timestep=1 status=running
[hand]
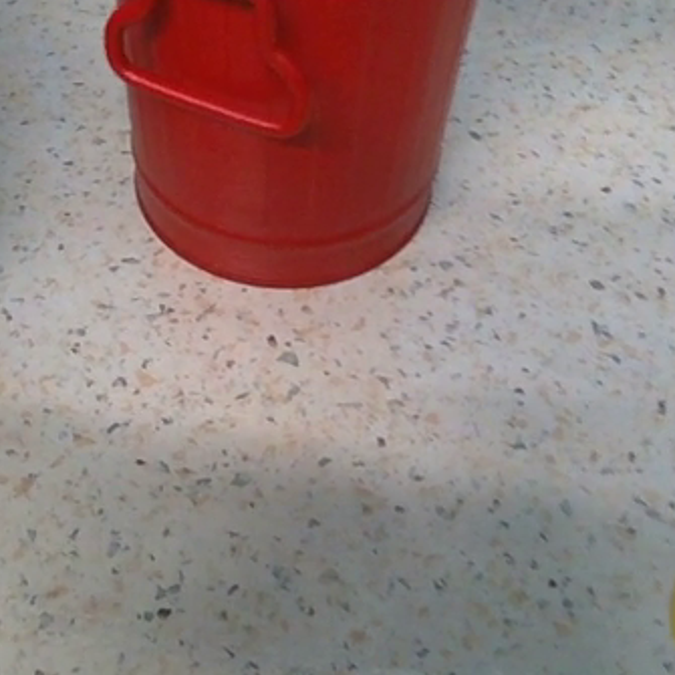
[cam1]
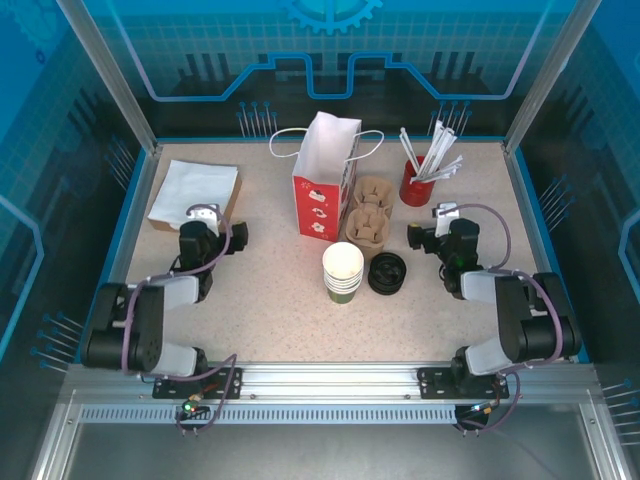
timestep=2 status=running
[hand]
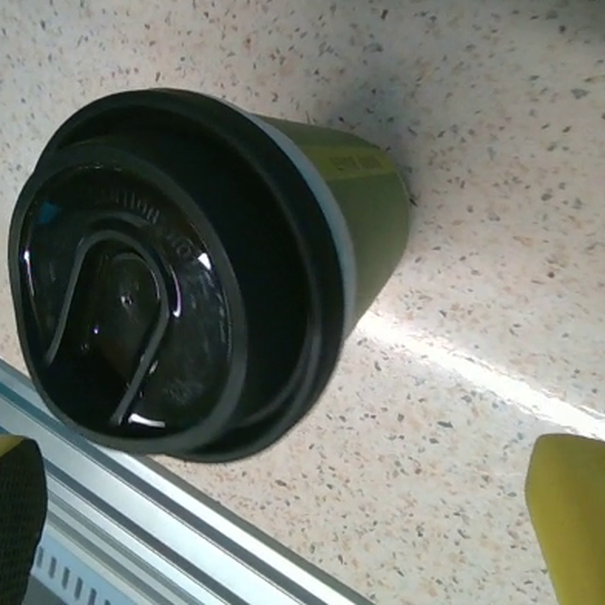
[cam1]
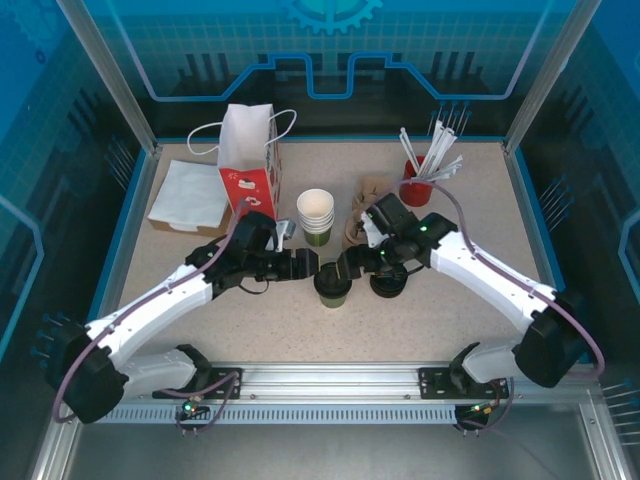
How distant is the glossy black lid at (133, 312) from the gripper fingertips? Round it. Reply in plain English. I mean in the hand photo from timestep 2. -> Straight-line range from the fingertips to the glossy black lid at (133, 312): 0.05 metres.
